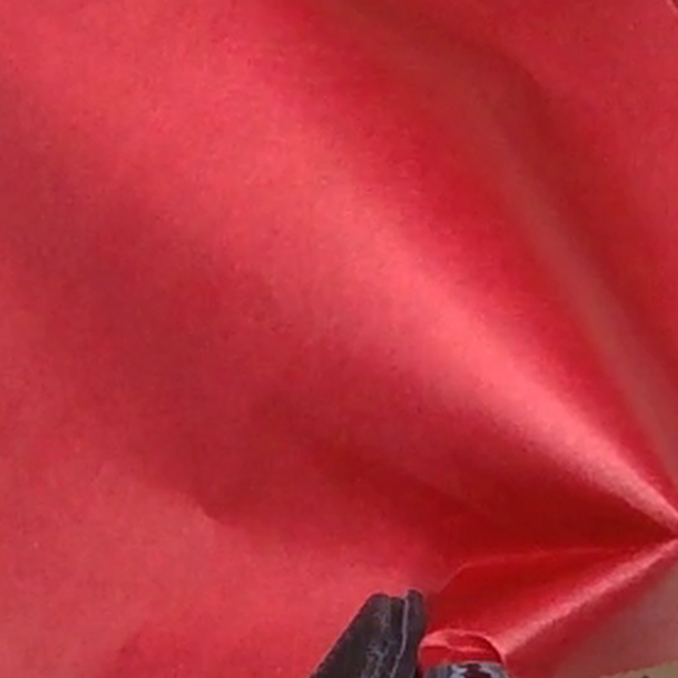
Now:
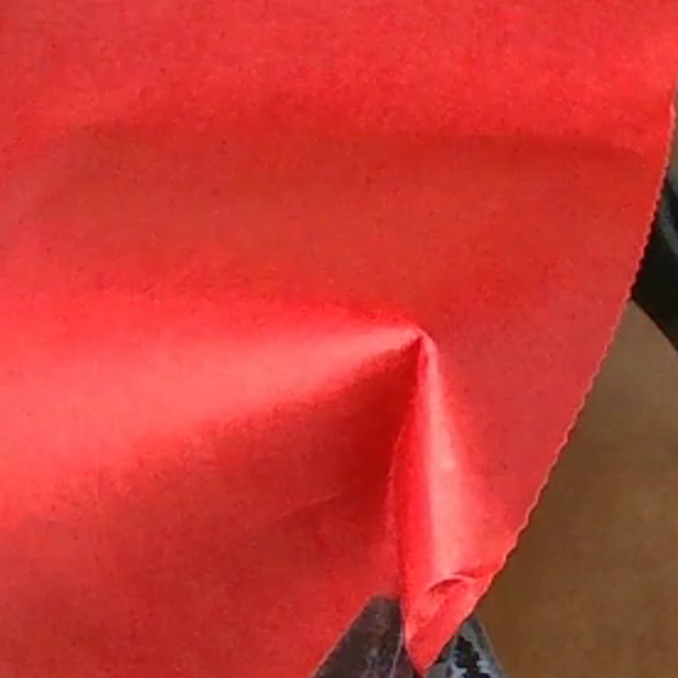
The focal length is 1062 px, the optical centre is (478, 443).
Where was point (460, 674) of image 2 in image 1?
on the gripper
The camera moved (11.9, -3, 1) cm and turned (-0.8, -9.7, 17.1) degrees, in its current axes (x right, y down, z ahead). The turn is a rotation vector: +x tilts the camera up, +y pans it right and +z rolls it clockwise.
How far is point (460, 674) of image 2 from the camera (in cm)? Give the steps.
Match in image 1: it moves with the camera, so can't triangulate
Estimated depth: about 10.9 cm
